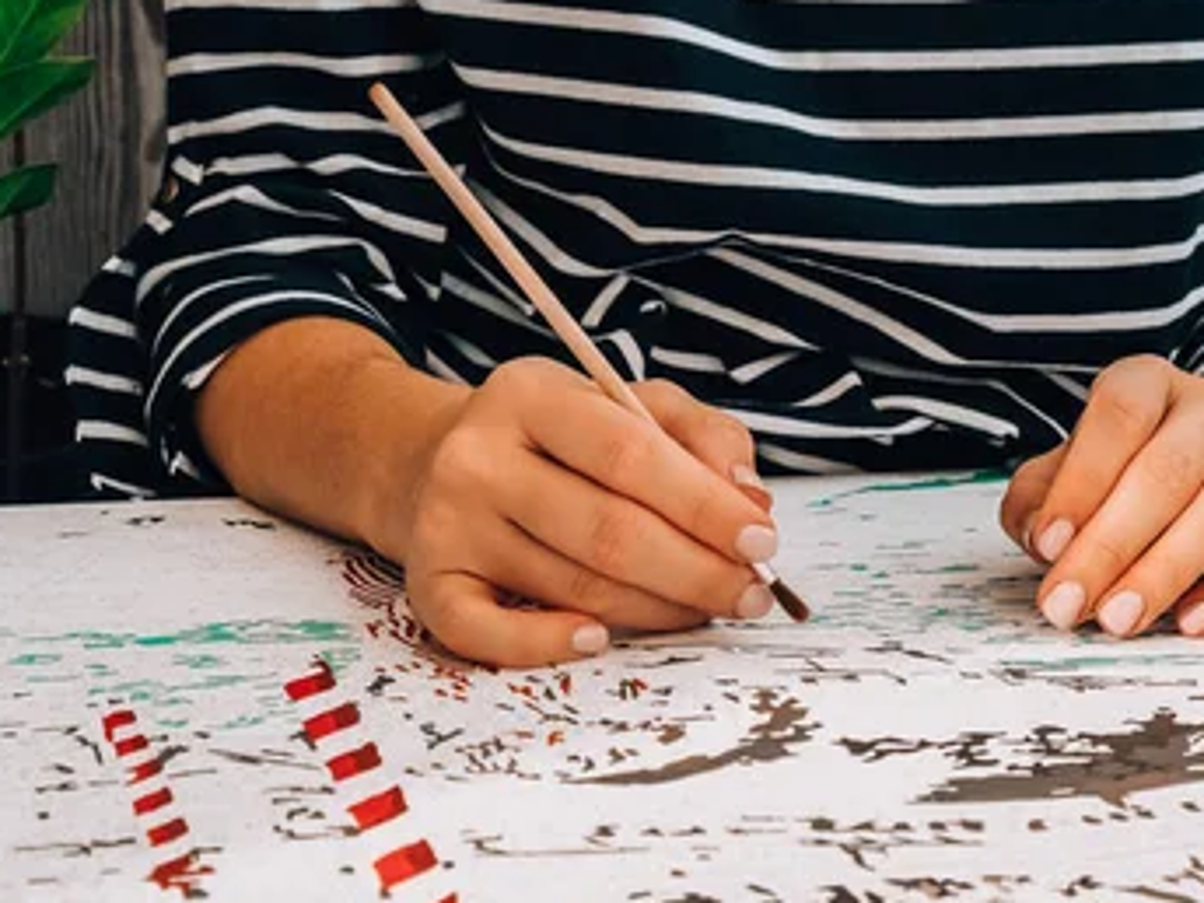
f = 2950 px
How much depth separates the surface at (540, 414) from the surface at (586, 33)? Roughly 14.1 centimetres.
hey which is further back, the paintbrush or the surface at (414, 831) My answer is the paintbrush.
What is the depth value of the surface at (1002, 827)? 58.9 centimetres, roughly.
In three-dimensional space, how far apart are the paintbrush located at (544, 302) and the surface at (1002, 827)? Best guess: 18.7 centimetres.
